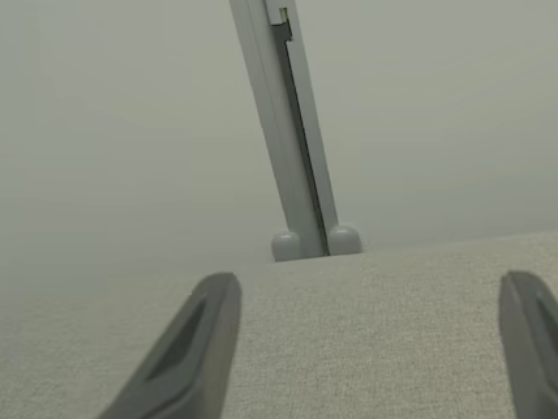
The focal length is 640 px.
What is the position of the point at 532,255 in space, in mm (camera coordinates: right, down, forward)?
(166, 30, 405)

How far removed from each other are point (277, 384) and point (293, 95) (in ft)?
1.568

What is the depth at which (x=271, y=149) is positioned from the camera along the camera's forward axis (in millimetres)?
771

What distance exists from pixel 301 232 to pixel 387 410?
1.731 ft

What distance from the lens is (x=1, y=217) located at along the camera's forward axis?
874 mm

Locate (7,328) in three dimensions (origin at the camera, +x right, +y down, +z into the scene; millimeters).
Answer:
(-189, 84, 473)

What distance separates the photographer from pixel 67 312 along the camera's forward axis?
0.475 metres

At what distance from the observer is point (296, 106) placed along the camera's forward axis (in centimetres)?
76.0

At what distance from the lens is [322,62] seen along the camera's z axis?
2.331 feet

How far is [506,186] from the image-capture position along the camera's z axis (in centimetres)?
73.0

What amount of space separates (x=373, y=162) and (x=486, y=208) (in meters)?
0.147

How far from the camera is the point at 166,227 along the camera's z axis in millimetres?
839

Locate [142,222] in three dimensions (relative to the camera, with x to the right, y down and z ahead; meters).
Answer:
(-0.171, 0.018, 0.842)

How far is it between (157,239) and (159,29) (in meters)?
0.265

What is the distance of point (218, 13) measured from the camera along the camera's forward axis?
0.713 meters

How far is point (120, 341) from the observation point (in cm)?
41.3
